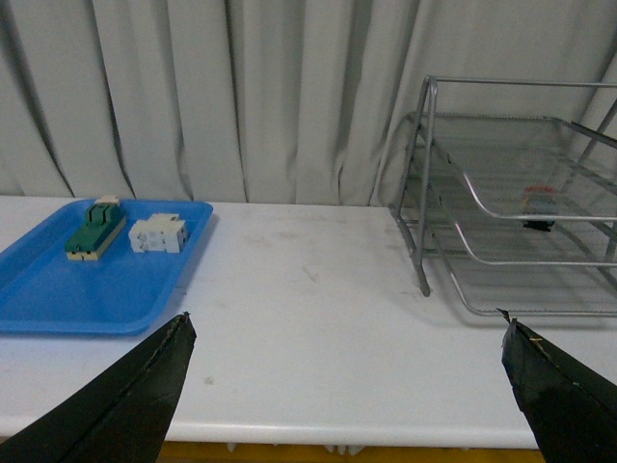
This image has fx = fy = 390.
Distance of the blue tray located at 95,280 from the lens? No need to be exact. about 21 in
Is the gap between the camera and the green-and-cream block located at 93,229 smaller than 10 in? no
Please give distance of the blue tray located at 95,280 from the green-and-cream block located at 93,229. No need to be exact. about 4 in
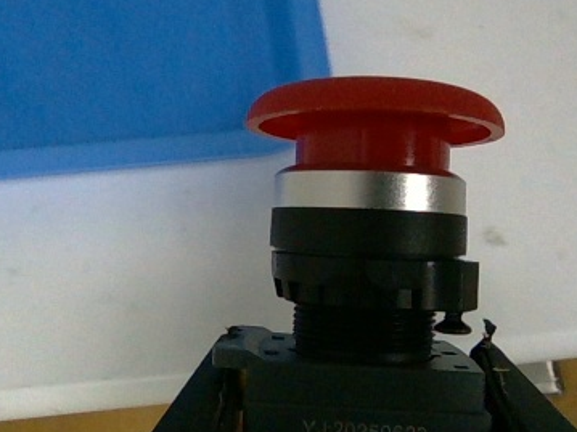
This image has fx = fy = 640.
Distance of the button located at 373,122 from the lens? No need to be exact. about 3 in
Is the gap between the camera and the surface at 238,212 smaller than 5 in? no
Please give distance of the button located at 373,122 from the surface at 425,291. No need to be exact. about 1 in
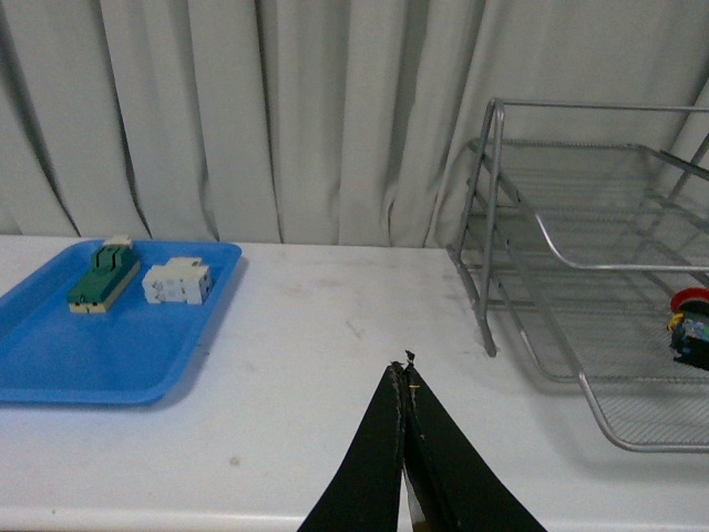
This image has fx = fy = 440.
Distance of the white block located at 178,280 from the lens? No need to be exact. about 22 in
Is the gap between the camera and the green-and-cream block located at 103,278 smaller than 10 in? no
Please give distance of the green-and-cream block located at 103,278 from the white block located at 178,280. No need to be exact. about 4 in
